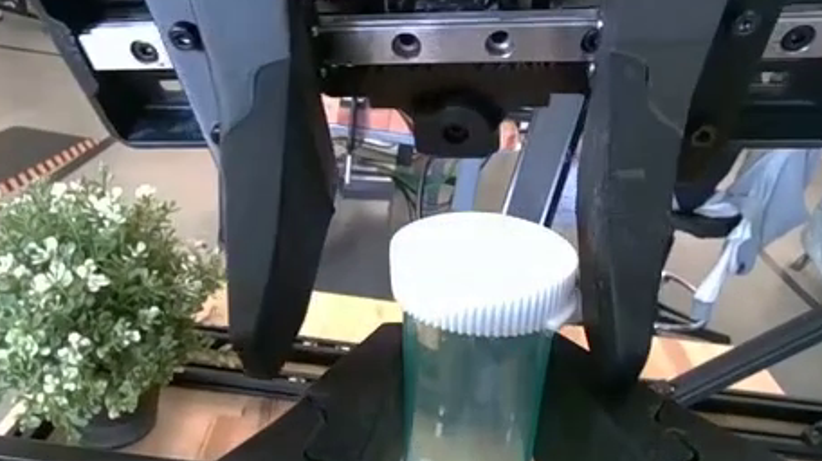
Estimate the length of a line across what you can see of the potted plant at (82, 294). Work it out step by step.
Real size ≈ 15.3 cm
Endpoints: (43, 421), (116, 186)
Apparent size = √((116 − 43)² + (421 − 186)²) = 246 px
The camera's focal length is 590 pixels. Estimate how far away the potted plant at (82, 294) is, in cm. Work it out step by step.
Distance = focal length × real size / apparent size = 590 × 15.3 / 246 = 36.7 cm
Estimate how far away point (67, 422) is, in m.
0.362
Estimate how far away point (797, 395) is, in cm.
61.6
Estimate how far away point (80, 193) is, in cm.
38.7
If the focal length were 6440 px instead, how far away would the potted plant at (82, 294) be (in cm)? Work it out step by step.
Distance = focal length × real size / apparent size = 6440 × 15.3 / 246 = 400.5 cm
